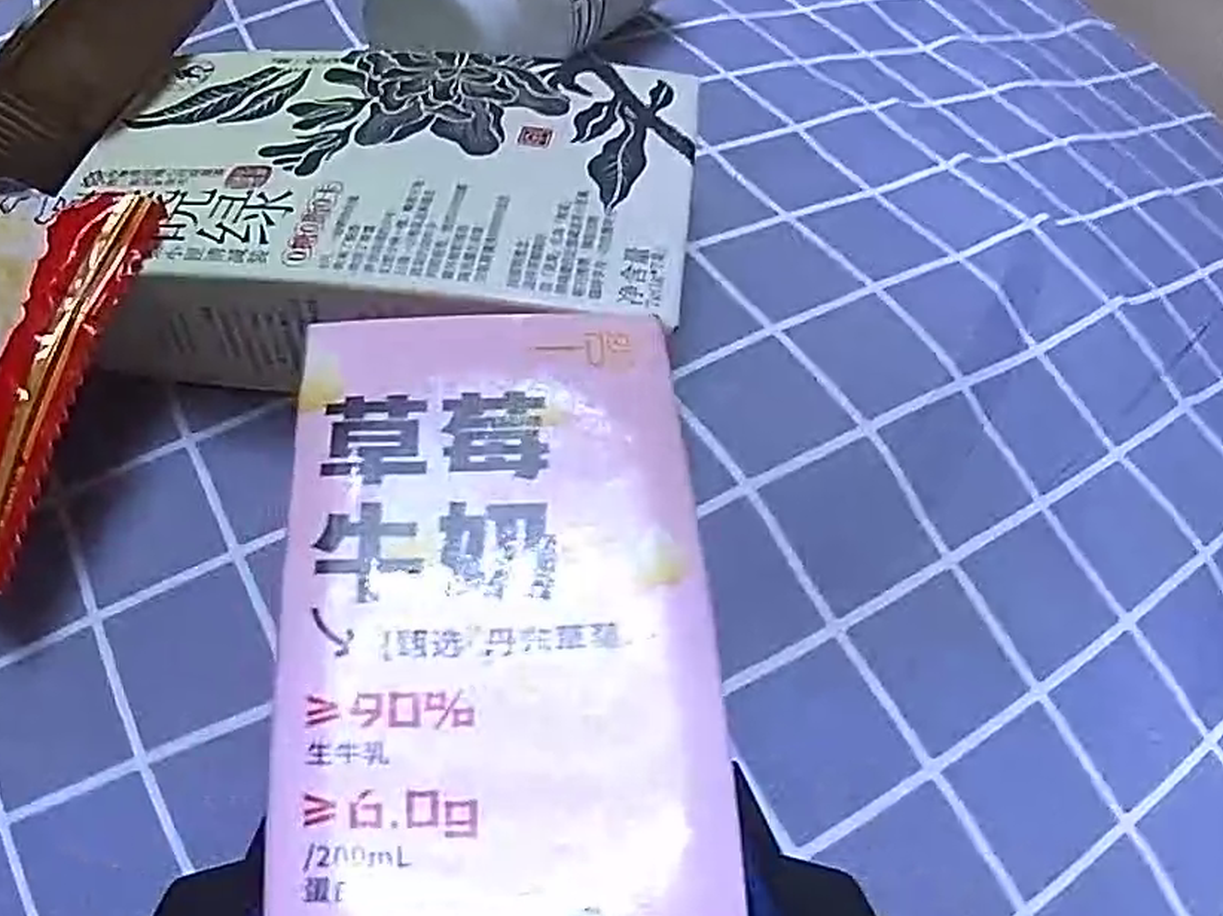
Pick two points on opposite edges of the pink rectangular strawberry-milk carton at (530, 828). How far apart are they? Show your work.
True span ≈ 4.6 cm
Edge pixels: (268, 838), (735, 821)
Span in the image = √((735 − 268)² + (838 − 821)²) = 467 px
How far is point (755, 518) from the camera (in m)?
0.145
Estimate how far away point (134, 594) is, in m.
0.143
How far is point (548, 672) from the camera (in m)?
0.094
